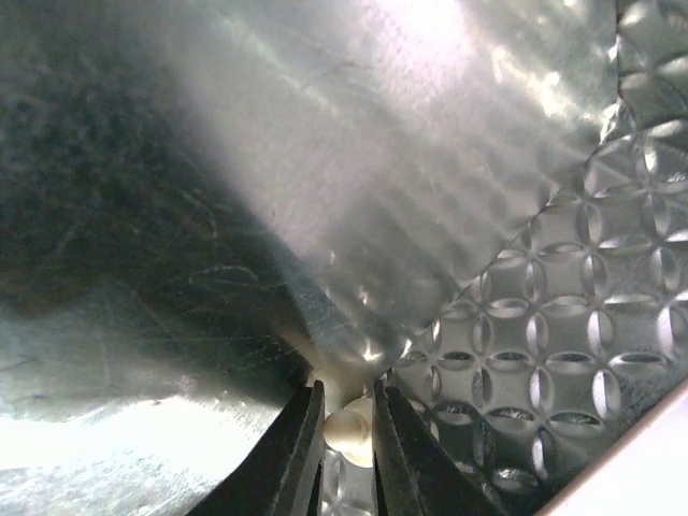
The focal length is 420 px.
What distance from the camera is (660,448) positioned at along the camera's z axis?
78 millimetres

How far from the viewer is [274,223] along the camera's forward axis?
2.37 inches

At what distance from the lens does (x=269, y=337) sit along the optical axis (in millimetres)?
76

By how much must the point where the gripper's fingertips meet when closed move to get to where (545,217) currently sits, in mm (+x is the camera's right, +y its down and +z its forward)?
(47, -43, 4)

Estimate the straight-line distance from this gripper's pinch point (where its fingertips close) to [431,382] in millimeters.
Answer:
21

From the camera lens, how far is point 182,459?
8.4cm

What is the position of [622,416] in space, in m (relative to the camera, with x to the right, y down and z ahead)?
(0.053, 0.030, 0.080)

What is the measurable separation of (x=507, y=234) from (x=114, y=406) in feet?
0.30

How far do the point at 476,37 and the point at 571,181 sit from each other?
0.171 ft

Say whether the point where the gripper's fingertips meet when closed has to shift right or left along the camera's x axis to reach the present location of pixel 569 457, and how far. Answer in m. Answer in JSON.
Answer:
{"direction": "right", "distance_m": 0.044}

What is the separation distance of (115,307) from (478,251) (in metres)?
0.08

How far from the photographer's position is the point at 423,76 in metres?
0.06

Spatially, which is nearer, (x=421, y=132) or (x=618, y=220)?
(x=421, y=132)

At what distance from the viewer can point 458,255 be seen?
0.10 metres

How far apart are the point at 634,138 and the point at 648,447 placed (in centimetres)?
6.3

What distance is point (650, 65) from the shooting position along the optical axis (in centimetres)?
7.7

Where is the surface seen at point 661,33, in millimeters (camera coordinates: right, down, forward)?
(54, -39, 71)

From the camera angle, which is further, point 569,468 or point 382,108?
point 569,468

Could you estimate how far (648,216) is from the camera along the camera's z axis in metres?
0.09

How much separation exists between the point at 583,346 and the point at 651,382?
0.042 ft

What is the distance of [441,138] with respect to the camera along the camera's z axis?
0.233 feet

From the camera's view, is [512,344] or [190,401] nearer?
[190,401]

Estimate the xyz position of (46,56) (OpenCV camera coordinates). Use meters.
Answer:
(-0.027, -0.019, 0.038)

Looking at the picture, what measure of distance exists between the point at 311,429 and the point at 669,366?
6.8 centimetres
